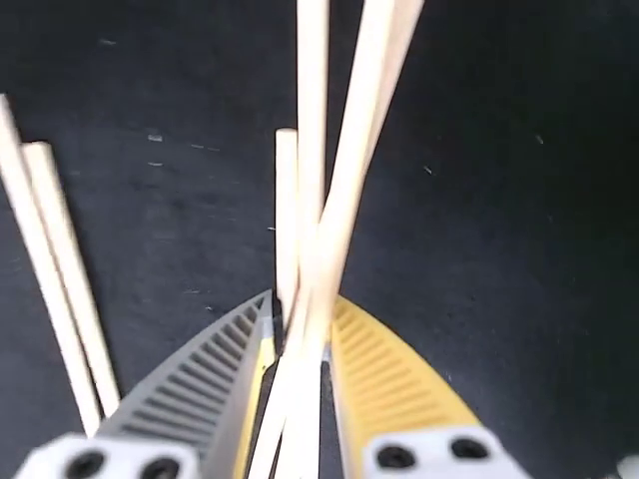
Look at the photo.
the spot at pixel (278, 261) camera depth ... 17.0 cm.
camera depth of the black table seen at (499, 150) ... 14.8 cm.
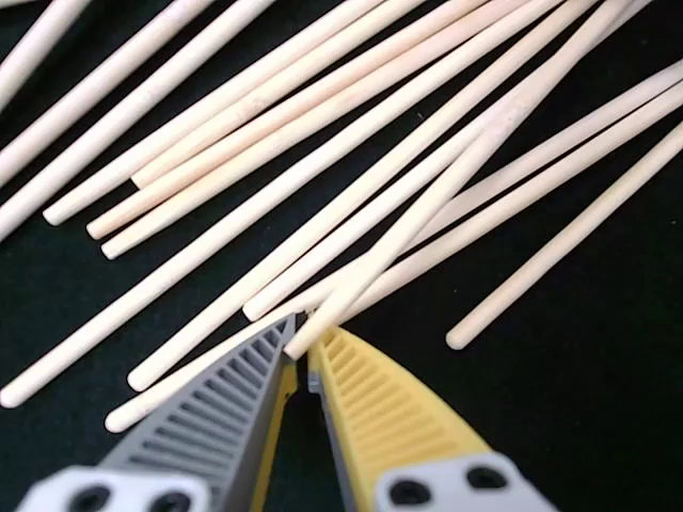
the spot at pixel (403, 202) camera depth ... 13.2 cm.
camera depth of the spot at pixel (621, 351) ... 13.4 cm.
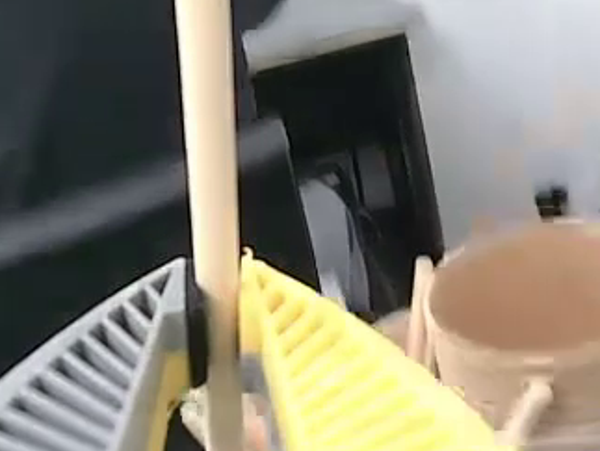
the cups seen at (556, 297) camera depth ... 29.3 cm.
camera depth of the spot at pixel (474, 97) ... 157.1 cm.
